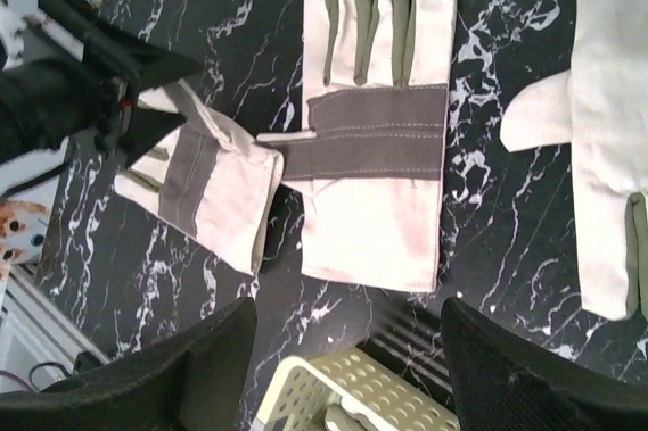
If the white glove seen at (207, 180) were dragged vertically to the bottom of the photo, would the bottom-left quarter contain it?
yes
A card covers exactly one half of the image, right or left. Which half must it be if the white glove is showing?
right
